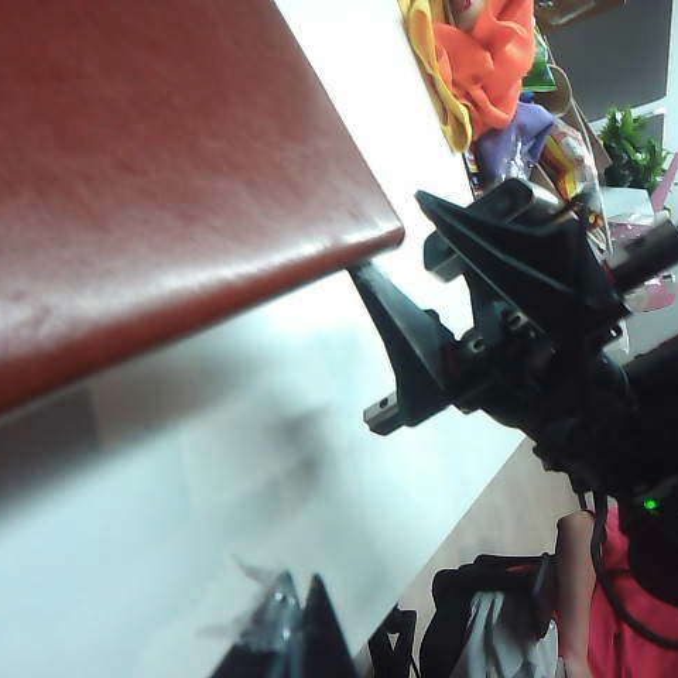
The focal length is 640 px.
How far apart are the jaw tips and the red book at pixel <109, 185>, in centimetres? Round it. 11 centimetres
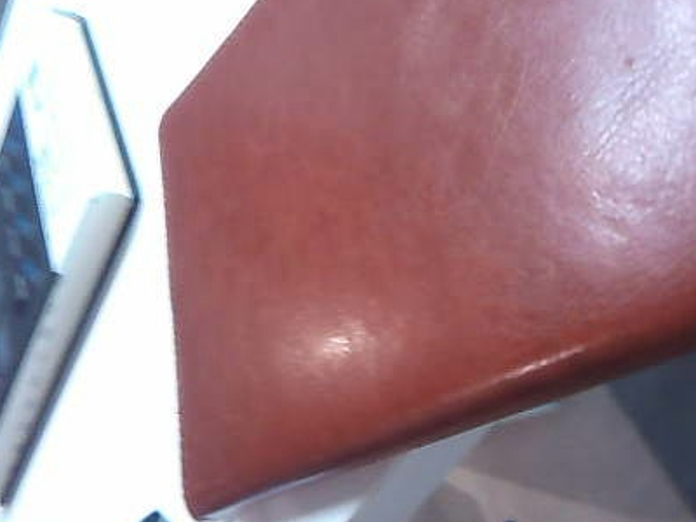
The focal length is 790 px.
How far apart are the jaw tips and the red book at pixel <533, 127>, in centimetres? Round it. 9 centimetres
